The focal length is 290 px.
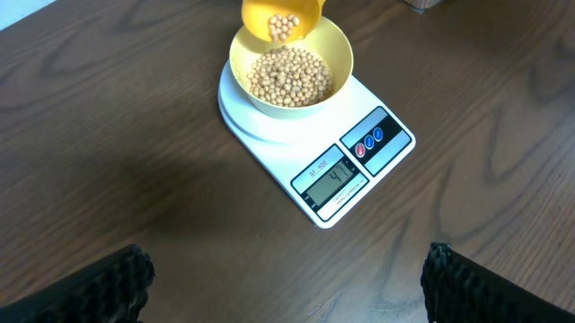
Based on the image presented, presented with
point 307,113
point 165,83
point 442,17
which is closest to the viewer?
point 307,113

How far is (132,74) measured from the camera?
36.3cm

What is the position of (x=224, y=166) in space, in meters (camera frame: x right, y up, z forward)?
(-0.073, -0.005, 0.324)

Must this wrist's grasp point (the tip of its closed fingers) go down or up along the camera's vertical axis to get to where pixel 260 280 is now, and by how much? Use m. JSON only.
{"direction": "down", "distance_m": 0.082}

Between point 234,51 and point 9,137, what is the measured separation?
0.280 m

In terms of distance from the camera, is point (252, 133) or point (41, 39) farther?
point (41, 39)

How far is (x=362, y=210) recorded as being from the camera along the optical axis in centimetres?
31.2

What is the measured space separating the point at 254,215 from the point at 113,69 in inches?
10.25

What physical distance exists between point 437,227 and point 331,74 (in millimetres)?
199

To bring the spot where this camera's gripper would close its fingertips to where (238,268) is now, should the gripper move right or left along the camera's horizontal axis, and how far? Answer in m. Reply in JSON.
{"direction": "left", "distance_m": 0.050}

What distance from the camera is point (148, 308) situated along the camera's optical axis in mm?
271

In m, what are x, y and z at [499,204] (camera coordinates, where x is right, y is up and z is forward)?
(0.231, -0.047, 0.320)

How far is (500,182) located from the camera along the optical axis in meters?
0.329

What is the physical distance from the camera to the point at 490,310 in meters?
0.067

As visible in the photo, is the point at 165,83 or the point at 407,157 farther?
the point at 165,83

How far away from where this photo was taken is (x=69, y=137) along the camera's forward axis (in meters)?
0.330

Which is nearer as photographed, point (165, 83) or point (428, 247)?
point (428, 247)

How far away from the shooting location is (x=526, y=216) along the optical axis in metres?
0.316

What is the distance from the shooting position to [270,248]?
29.5cm

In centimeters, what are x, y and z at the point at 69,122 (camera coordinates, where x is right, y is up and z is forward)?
(-25.7, 4.6, 33.7)

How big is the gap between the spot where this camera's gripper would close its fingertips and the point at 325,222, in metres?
0.200

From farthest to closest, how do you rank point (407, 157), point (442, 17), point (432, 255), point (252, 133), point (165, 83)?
point (442, 17)
point (165, 83)
point (407, 157)
point (252, 133)
point (432, 255)

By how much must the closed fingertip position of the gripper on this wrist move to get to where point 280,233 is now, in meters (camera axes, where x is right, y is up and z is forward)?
(-0.009, -0.040, 0.205)

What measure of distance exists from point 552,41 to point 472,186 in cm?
26.6

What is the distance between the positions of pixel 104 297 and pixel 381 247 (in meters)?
0.272

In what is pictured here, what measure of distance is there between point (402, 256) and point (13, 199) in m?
0.410

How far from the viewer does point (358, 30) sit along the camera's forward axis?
0.400 metres
